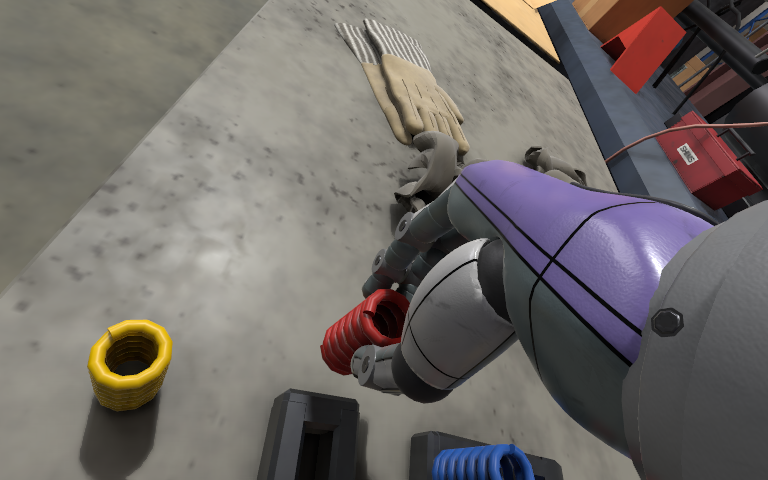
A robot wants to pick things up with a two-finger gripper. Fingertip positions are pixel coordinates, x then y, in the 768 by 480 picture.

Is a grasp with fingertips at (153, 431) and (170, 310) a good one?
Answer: Yes

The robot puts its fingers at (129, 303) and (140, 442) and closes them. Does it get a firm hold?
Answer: Yes

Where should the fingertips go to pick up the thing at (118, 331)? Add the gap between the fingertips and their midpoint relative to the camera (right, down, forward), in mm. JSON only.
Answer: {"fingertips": [[61, 381], [191, 357]], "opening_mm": 53, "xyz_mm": [-128, 65, 178]}

